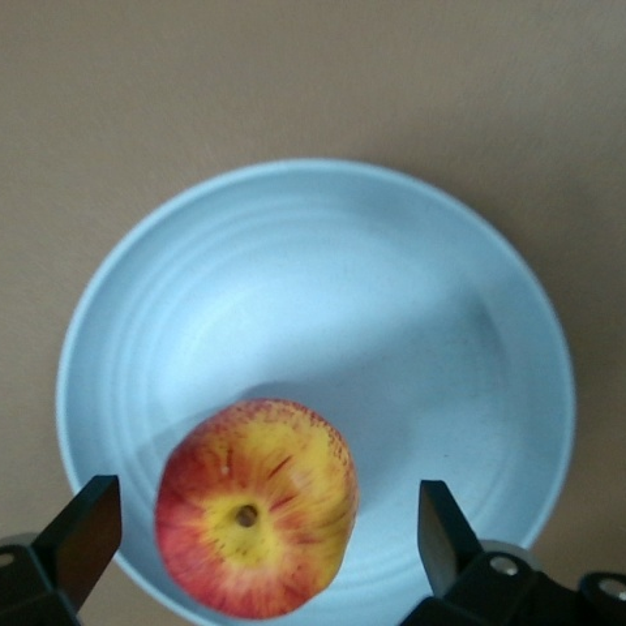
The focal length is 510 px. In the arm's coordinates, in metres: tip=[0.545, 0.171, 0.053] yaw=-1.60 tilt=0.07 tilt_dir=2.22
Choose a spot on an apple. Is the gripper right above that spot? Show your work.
Apple: at (260, 494)
Where the gripper would land: (271, 509)
Error right in the image ≈ -0.003 m
Error up in the image ≈ 0.006 m
Image right, in the arm's axes = (cos(yaw), sin(yaw)) = (cos(-1.60), sin(-1.60)) = (-0.029, -1.000)
Image up, in the arm's axes = (-sin(yaw), cos(yaw)) = (1.000, -0.029)
Move = error right × image right + error up × image up = -0.003 × (-0.029, -1.000) + 0.006 × (1.000, -0.029) = (0.006, 0.003) m
New position = tip + move = (0.545, 0.171) + (0.006, 0.003) = (0.551, 0.174) m
Length of the move = √(0.006² + 0.003²) = 0.007 m
Lined up (within 0.02 m)? 0.007 < 0.02, so yes
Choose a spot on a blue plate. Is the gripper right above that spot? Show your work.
Blue plate: at (341, 287)
Where the gripper would land: (271, 509)
Error right in the image ≈ 0.024 m
Error up in the image ≈ 0.069 m
Image right, in the arm's axes = (cos(yaw), sin(yaw)) = (cos(-1.60), sin(-1.60)) = (-0.029, -1.000)
Image up, in the arm's axes = (-sin(yaw), cos(yaw)) = (1.000, -0.029)
Move = error right × image right + error up × image up = 0.024 × (-0.029, -1.000) + 0.069 × (1.000, -0.029) = (0.068, -0.026) m
New position = tip + move = (0.545, 0.171) + (0.068, -0.026) = (0.613, 0.145) m
Length of the move = √(0.068² + (-0.026)²) = 0.073 m
Lined up (within 0.02 m)? 0.073 ≥ 0.02, so no
